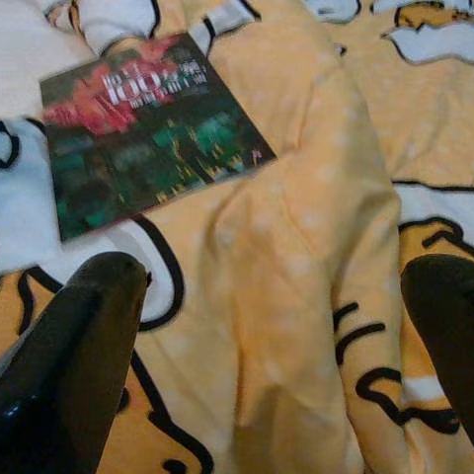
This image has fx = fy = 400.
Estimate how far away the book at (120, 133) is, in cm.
28.0
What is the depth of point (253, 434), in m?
0.188
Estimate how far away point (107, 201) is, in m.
0.242
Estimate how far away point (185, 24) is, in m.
0.375
